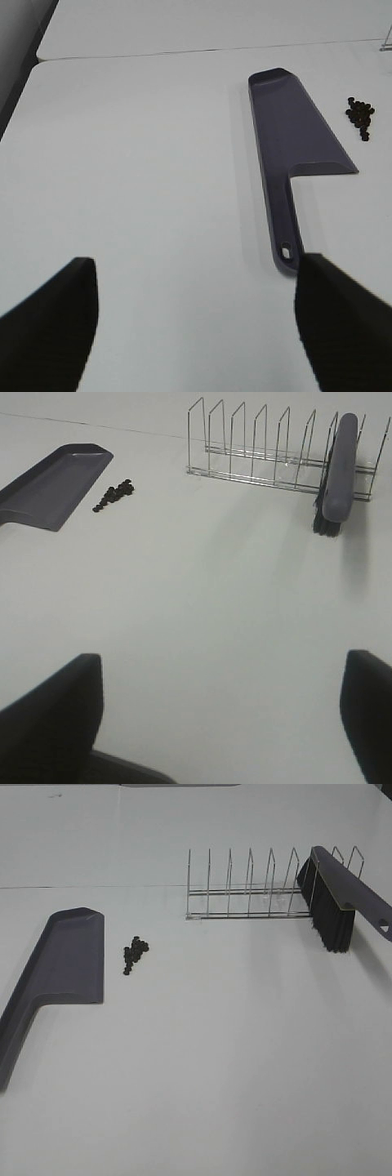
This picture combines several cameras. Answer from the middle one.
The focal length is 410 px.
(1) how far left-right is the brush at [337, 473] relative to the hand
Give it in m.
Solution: right 0.131
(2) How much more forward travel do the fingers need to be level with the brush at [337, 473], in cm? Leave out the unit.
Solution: 34.0
